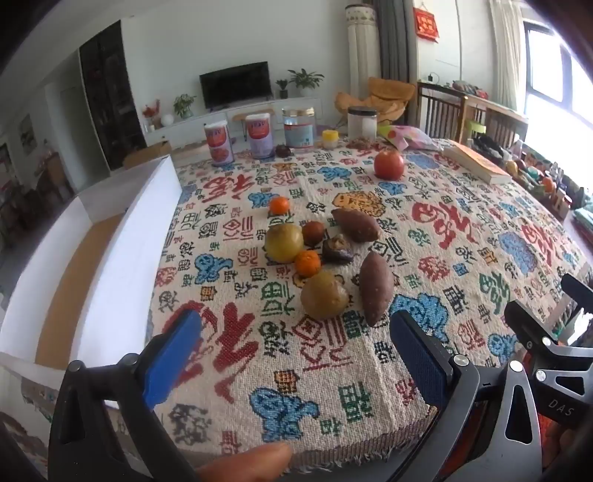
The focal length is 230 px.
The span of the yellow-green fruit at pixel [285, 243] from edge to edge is 4.7cm.
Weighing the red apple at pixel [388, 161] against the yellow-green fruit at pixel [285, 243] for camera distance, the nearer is the yellow-green fruit.
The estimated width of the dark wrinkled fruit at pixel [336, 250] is 3.9cm.
